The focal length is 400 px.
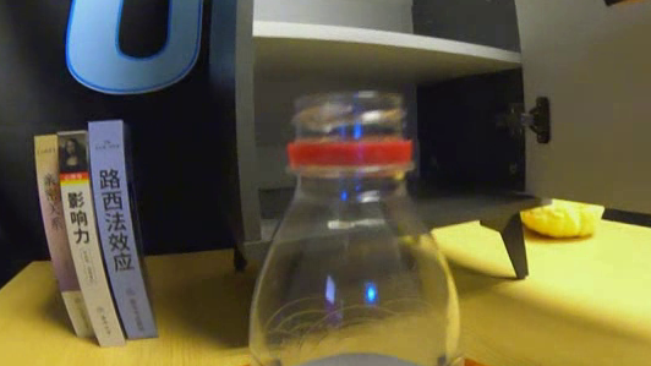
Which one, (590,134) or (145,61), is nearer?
(590,134)

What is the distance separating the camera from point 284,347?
0.309 ft

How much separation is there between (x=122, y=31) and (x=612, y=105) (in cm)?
79.3

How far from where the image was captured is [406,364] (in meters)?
0.09

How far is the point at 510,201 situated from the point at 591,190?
9.8 cm

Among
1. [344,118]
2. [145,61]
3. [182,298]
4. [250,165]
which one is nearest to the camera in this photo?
[344,118]

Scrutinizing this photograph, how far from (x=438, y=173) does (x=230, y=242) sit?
426 millimetres

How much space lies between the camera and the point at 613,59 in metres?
0.31

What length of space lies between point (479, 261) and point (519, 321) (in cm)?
20.1

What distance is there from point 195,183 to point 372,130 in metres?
0.67

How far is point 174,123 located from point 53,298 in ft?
1.36

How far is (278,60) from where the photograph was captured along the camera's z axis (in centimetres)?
40.5

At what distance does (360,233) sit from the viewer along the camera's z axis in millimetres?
94

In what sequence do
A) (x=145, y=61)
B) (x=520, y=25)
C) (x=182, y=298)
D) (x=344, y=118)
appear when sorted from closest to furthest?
(x=344, y=118)
(x=520, y=25)
(x=182, y=298)
(x=145, y=61)

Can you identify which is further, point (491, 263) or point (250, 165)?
point (491, 263)

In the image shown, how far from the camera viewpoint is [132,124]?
0.66 meters

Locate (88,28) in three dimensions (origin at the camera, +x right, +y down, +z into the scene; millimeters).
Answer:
(-462, -330, 598)

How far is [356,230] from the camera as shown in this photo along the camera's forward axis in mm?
94

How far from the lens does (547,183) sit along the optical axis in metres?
0.43

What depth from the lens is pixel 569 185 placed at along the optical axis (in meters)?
0.40

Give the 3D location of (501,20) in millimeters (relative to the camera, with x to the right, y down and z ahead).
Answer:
(244, -261, 467)

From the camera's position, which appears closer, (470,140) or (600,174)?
(600,174)

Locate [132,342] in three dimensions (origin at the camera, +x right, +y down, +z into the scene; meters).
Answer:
(-0.217, 0.200, 0.365)
